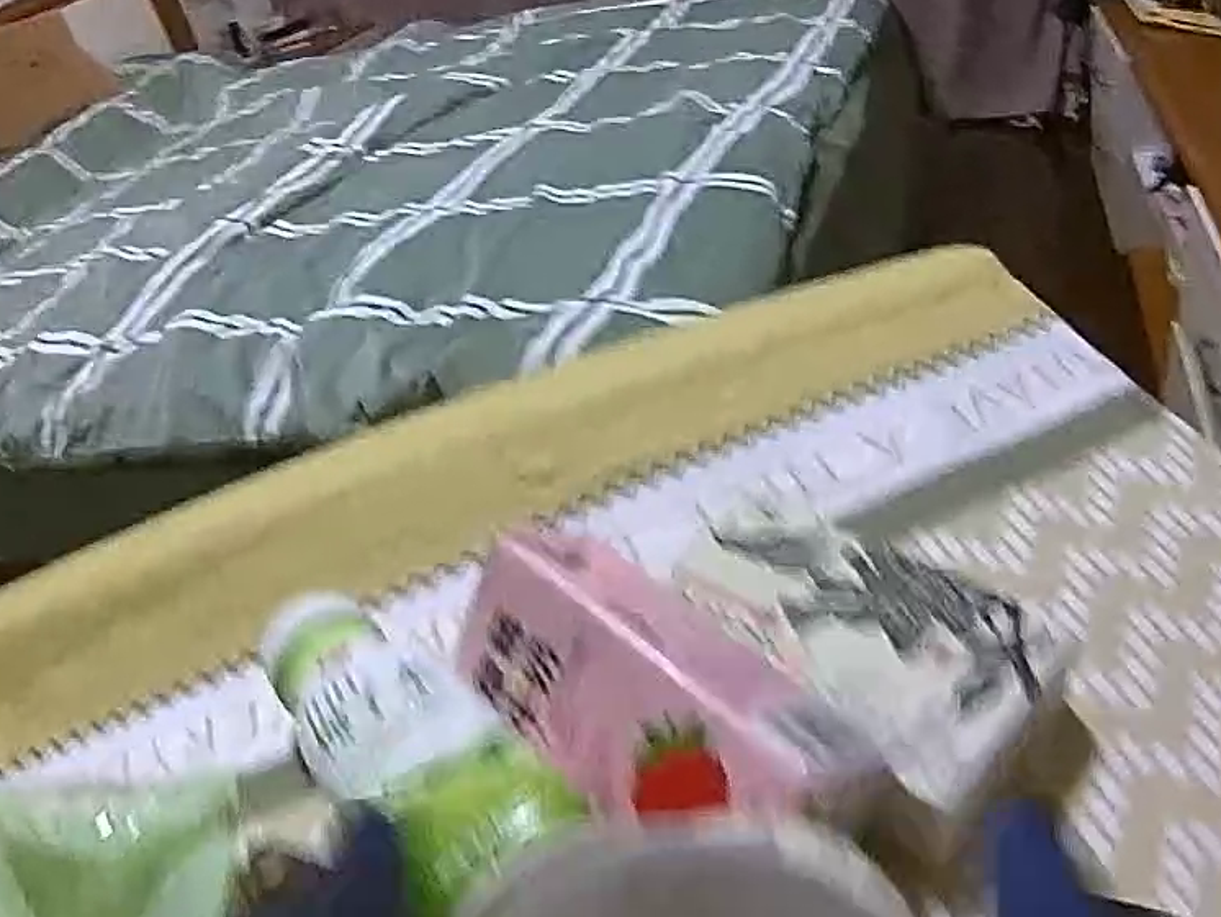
For a two-finger grasp, how wide is the pink milk carton at (635, 690) (cm)? Tell me briefly. Answer: 5.5 centimeters or so.
What depth does the camera see the pink milk carton at (635, 690) at (cm)? Tell me briefly. Answer: The pink milk carton at (635, 690) sits about 23.8 centimeters away.
